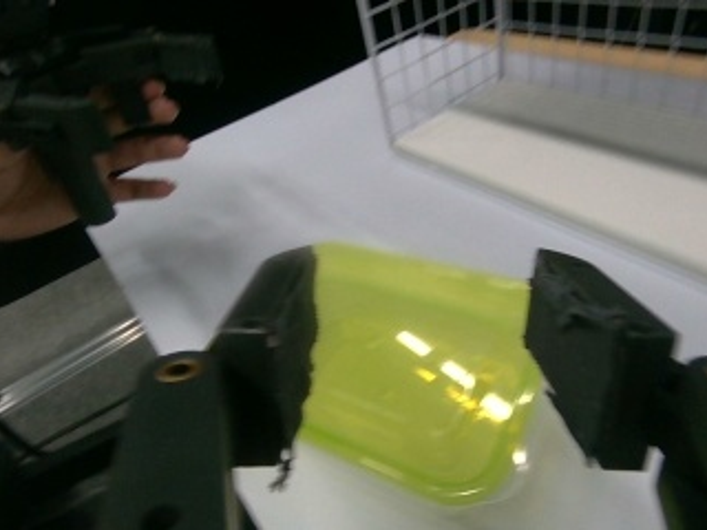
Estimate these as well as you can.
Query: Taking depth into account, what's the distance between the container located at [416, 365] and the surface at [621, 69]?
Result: Looks like 0.376 m.
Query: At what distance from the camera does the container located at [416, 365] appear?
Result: I'd estimate 0.256 m.
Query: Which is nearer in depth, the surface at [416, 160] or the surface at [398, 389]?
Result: The surface at [398, 389].
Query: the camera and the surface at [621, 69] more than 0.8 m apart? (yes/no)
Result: No.
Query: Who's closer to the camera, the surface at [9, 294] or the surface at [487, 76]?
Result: The surface at [487, 76].
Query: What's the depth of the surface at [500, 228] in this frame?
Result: Looks like 0.333 m.
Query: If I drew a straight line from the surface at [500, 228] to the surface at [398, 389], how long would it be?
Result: About 0.147 m, straight-line.
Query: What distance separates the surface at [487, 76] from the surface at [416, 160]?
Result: Looks like 0.154 m.
